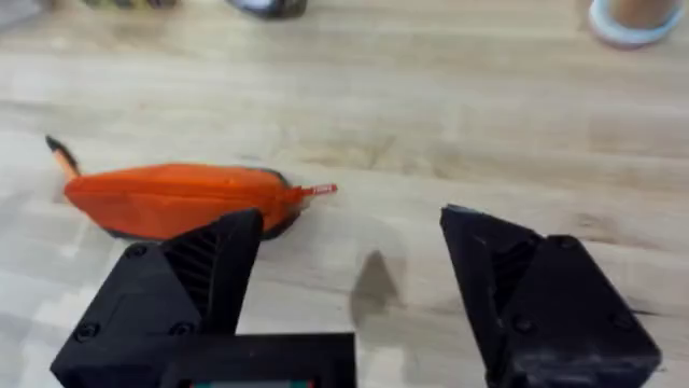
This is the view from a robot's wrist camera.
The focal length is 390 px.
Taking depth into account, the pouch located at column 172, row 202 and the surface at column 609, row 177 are 419 millimeters apart.
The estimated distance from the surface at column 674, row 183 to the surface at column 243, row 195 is 406 millimeters.
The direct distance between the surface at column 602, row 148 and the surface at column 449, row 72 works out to 176 millimeters.
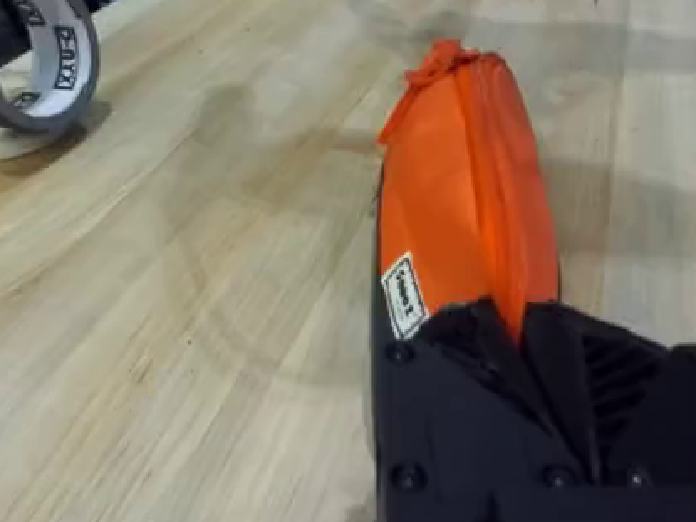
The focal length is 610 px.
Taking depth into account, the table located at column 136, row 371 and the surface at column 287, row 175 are 161 millimeters apart.
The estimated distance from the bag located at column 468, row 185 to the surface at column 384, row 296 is 64 millimeters.
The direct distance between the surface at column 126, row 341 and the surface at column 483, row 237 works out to 172 millimeters.
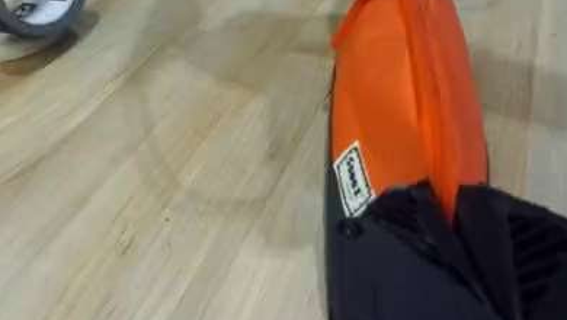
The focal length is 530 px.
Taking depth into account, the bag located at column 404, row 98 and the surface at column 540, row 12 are 305 millimeters apart.
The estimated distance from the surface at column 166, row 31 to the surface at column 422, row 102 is 271 millimeters.
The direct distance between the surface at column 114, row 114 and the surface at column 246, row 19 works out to 146 millimeters.
